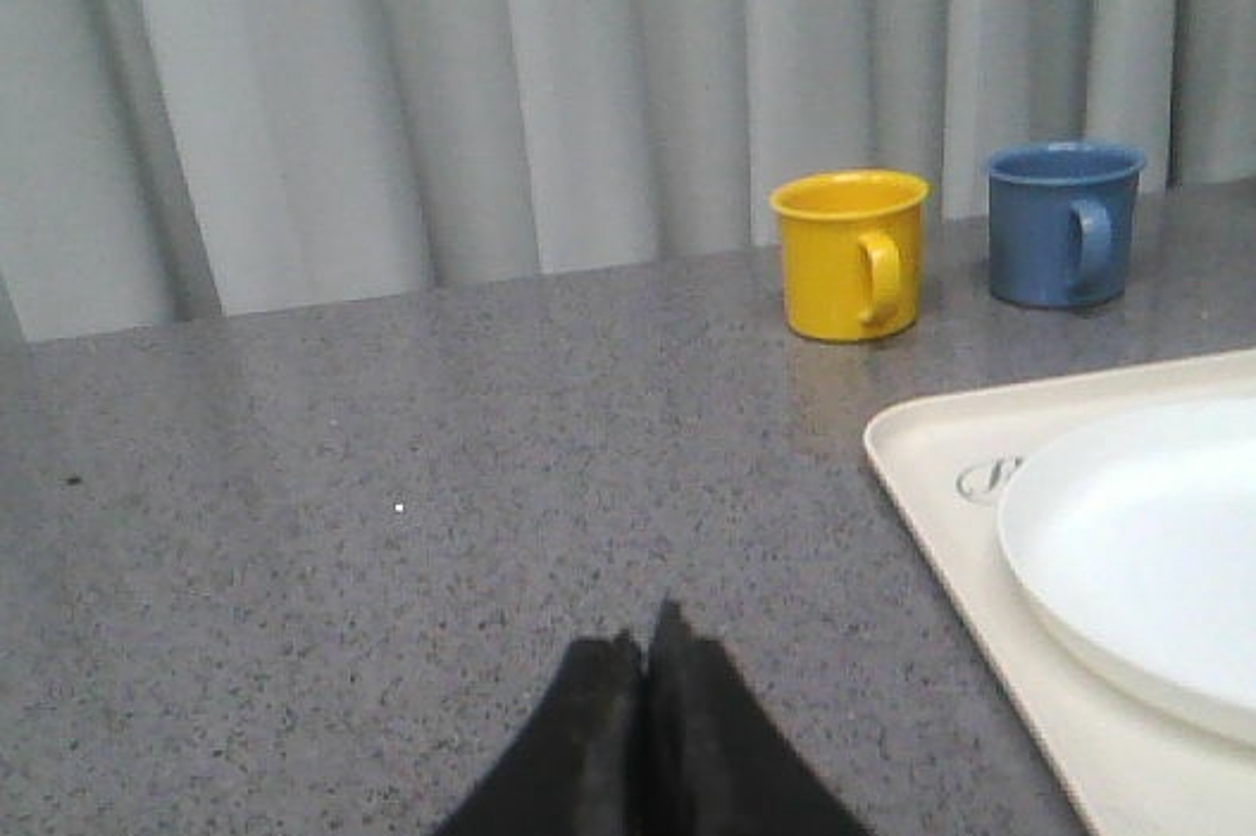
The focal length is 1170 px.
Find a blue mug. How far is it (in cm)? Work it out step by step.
Pixel: (1066, 225)
Edge pixels: (990, 221), (1130, 228)
Size in pixels = sqrt((1130 - 990)^2 + (228 - 221)^2) = 140 px
Physical size ≈ 6.5 cm
Depth = focal length * physical size / size in pixels = 1170 * 6.5 / 140 = 54.3 cm
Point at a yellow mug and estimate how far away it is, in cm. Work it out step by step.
Pixel: (852, 256)
Edge pixels: (782, 256), (923, 256)
Size in pixels = 923 - 782 = 141 px
Physical size ≈ 6.7 cm
Depth = focal length * physical size / size in pixels = 1170 * 6.7 / 141 = 55.6 cm
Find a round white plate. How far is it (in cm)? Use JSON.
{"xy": [1221, 546], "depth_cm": 38.1}
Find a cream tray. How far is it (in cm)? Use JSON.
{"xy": [1078, 772], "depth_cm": 28.8}
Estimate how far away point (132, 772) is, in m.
0.345
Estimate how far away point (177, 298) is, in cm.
72.5
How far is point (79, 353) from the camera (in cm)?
68.4
